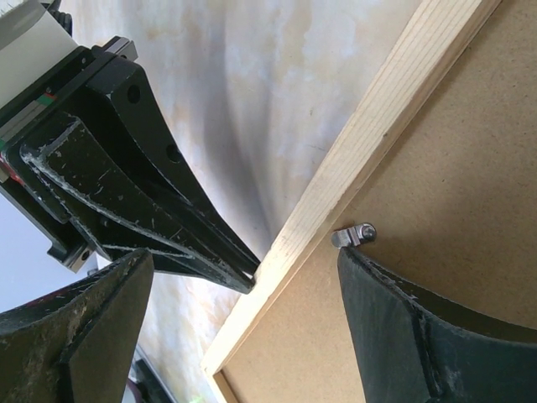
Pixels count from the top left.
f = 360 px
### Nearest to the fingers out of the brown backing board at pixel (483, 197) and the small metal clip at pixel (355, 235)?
The small metal clip.

